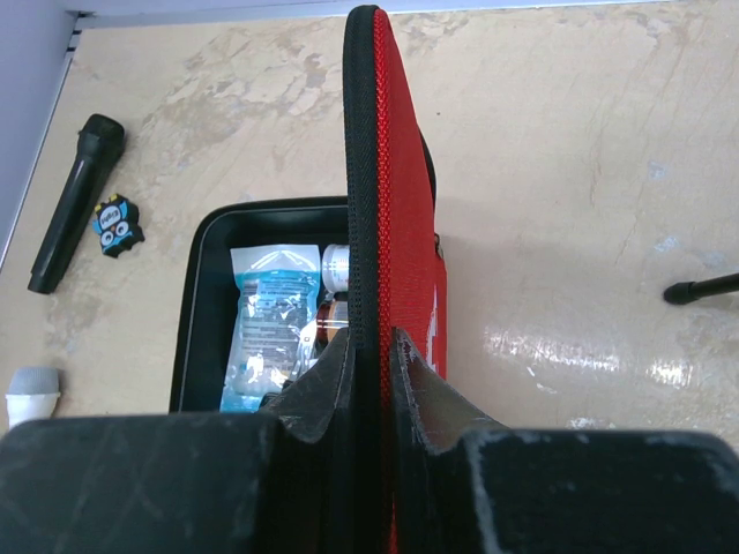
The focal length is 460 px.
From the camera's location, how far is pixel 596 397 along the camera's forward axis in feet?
1.251

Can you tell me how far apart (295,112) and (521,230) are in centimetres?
29.3

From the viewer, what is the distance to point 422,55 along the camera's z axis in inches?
19.62

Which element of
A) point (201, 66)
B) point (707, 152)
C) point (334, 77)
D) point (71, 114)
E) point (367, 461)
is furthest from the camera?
point (71, 114)

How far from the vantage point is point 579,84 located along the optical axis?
0.444 metres

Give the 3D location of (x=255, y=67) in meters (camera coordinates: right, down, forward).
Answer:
(-0.152, -0.268, 0.558)

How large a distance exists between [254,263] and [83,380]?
266mm

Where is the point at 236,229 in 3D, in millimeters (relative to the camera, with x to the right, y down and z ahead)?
(-137, -53, 436)

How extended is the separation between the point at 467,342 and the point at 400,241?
11.75 inches

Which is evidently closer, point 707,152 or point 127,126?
point 707,152

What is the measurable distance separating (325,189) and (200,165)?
172mm

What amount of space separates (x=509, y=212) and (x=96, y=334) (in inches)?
19.28

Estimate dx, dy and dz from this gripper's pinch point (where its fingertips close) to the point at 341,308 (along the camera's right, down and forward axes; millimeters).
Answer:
(-33, 5, 267)

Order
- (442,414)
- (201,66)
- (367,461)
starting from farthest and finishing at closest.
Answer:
(201,66) > (367,461) > (442,414)

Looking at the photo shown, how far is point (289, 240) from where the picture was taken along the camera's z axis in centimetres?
45.7

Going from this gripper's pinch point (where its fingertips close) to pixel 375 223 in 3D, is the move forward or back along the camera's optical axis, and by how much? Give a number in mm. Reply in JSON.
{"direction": "back", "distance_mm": 25}

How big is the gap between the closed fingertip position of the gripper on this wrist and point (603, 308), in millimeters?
315

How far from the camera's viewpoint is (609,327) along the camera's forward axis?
39.0cm

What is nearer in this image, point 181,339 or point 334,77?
point 181,339

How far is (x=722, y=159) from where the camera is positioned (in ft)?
1.296

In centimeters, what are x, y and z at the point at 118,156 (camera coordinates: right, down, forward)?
(-33.5, -16.5, 57.9)

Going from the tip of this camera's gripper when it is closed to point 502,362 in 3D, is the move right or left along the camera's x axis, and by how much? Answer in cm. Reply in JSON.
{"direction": "right", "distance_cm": 11.3}

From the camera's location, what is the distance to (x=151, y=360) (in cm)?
50.7

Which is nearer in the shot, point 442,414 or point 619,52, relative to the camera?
point 442,414

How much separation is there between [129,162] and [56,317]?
216 millimetres

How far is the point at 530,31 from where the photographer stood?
47.0 centimetres

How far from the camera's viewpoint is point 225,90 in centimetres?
56.2
